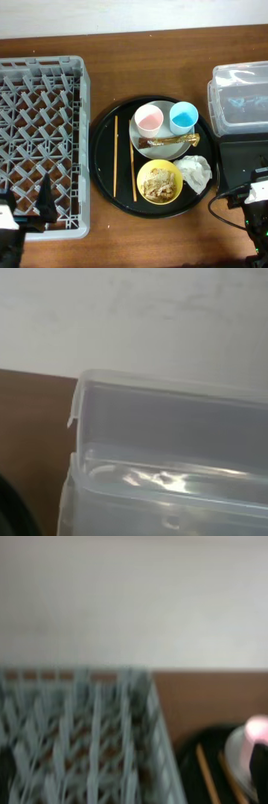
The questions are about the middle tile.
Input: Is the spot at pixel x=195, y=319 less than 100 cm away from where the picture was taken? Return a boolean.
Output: True
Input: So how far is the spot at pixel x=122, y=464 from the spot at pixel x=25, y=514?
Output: Around 14.4 cm
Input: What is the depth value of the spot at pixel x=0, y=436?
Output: Around 43.6 cm
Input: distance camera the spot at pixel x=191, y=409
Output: Around 41.5 cm
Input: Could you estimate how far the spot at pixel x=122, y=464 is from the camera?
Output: Around 42.9 cm
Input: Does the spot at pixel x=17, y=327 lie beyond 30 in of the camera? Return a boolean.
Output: False
